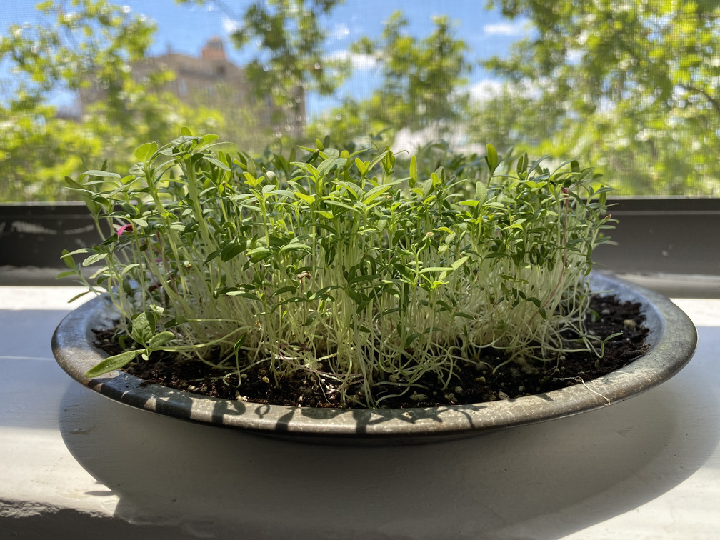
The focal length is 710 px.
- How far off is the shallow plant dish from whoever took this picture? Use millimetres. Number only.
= 249
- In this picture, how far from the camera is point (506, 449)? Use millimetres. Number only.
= 280
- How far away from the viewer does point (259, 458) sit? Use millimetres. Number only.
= 279
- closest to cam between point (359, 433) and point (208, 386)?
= point (359, 433)
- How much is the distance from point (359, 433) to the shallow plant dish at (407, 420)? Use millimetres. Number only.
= 17
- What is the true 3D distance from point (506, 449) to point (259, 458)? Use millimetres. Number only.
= 97
